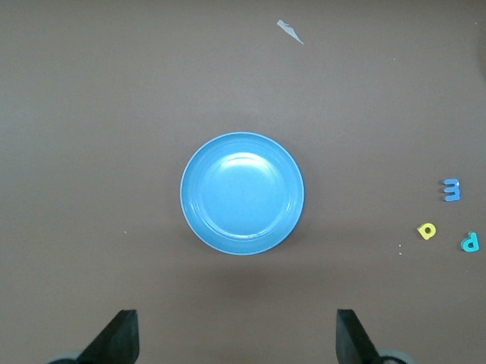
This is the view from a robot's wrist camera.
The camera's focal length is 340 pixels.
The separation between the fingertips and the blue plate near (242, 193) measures 394 millimetres.
